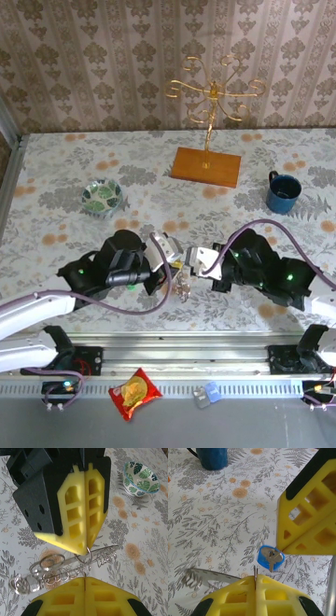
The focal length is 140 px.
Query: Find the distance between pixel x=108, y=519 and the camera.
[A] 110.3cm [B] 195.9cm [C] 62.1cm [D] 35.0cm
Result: [D]
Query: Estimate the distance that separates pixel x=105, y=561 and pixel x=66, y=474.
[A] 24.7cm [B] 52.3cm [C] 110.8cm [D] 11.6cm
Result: [A]
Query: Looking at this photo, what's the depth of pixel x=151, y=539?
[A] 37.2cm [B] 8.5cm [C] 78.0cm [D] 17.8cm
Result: [A]
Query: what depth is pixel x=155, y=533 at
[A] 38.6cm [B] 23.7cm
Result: [A]
